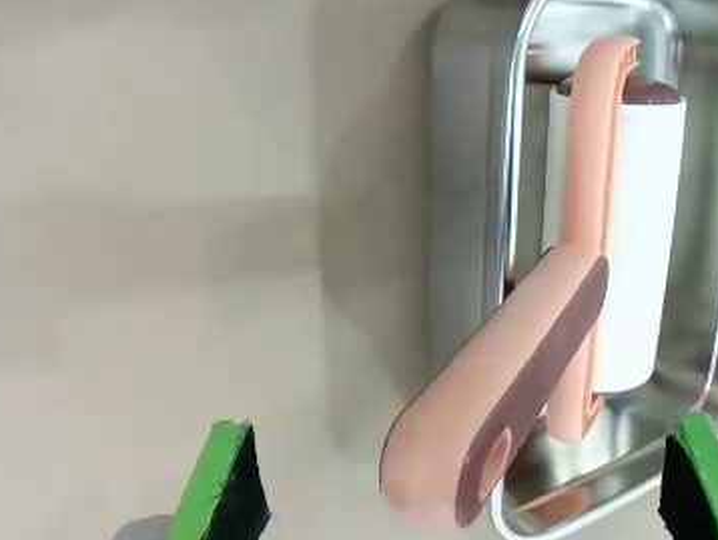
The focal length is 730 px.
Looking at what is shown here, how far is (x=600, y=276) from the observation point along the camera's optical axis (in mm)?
194

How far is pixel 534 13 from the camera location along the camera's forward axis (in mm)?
159

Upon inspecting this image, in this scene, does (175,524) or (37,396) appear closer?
(175,524)

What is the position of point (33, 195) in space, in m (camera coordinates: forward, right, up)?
(0.178, -0.086, 0.018)

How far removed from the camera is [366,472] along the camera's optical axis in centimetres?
26.1

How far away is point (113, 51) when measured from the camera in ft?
0.576

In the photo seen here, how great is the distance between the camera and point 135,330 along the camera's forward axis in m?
0.204

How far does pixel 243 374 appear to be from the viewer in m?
0.225

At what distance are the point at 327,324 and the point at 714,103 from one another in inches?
6.41

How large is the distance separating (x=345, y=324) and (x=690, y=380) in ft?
0.492

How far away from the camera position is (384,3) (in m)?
0.204

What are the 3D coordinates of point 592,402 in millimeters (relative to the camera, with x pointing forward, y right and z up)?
(238, 79, -46)

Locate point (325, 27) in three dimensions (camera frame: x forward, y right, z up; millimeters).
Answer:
(199, -10, 68)

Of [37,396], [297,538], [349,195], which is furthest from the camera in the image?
[297,538]

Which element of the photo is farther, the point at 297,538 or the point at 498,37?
the point at 297,538

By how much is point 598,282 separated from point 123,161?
0.439ft

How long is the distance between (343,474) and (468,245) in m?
0.102

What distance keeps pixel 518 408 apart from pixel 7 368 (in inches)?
5.50

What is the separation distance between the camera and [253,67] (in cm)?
19.4

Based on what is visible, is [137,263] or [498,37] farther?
[137,263]

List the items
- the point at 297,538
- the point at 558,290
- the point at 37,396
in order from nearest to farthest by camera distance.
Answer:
the point at 558,290 < the point at 37,396 < the point at 297,538

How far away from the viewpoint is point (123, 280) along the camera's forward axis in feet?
0.648

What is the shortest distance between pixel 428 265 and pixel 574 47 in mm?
92
